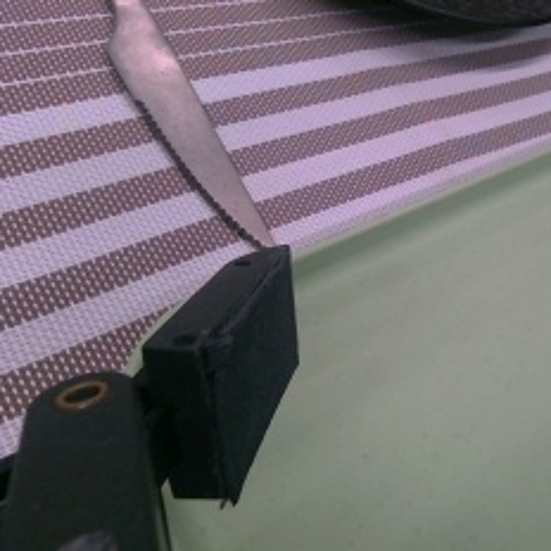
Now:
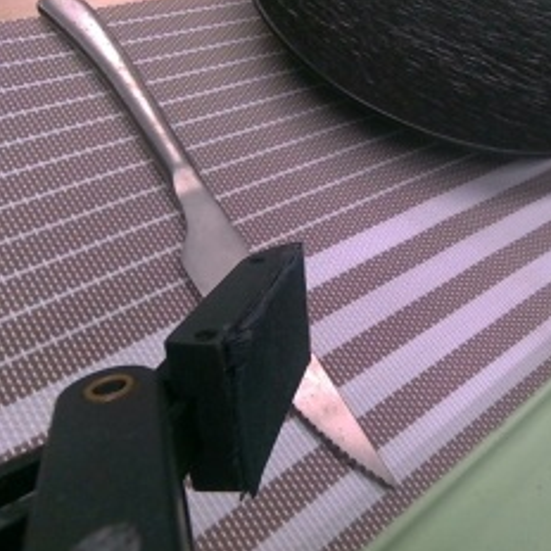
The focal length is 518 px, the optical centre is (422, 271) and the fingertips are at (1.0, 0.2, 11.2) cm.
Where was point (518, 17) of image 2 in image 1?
out of view
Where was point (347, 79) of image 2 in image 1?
out of view
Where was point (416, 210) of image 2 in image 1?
[345, 57]
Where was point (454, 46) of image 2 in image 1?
out of view
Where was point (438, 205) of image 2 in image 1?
[367, 57]
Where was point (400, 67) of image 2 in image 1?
out of view
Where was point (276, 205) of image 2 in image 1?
[209, 27]
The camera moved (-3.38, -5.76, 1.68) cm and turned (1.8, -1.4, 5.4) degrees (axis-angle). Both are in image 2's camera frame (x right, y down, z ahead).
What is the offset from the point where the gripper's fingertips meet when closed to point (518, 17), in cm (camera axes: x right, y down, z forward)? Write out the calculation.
Match in image 1: out of view, so can't triangulate
Estimated depth ≈ 29.3 cm
Right of the camera ≈ 5.5 cm
Down from the camera ≈ -14.5 cm
From the fingertips = (right, down, depth) − fingertips = (5.5, -14.5, 29.3) − (1.0, 0.2, 11.2) = (4.5, -14.7, 18.1) cm
Is that point where the fingertips would close? no
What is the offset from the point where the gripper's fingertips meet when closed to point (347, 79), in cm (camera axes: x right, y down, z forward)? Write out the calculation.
Match in image 1: out of view, so can't triangulate
Estimated depth ≈ 20.9 cm
Right of the camera = (x − centre x) × depth ÷ focal length = (347 − 422) × 20.9 ÷ 518 = -3.0 cm
Down from the camera = (y − centre y) × depth ÷ focal length = (79 − 271) × 20.9 ÷ 518 = -7.7 cm
From the fingertips = (right, down, depth) − fingertips = (-3.0, -7.7, 20.9) − (1.0, 0.2, 11.2) = (-4.0, -7.9, 9.7) cm
Is that point where the fingertips would close? no
